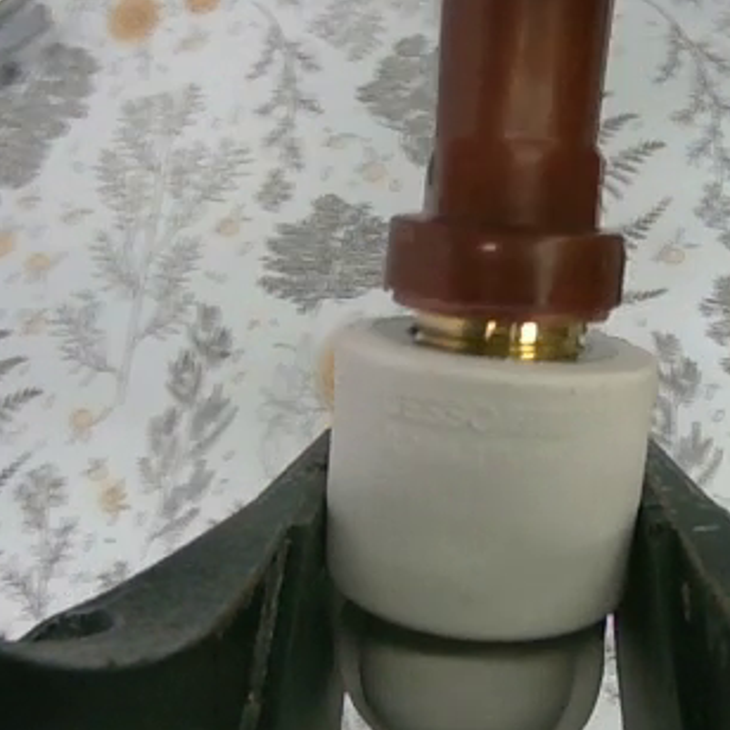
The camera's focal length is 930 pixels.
<question>In top-left-origin pixel coordinates, is the y of the brown faucet minus the y of the white fitting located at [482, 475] negative or positive?</question>
<answer>negative</answer>
<question>Reading the photo row by row from the bottom, which of the white fitting or the brown faucet would you reach first?</question>
<answer>the white fitting</answer>
<question>Which side of the white fitting would you tap to send it away from the middle of the picture, left or right?</question>
<answer>left</answer>
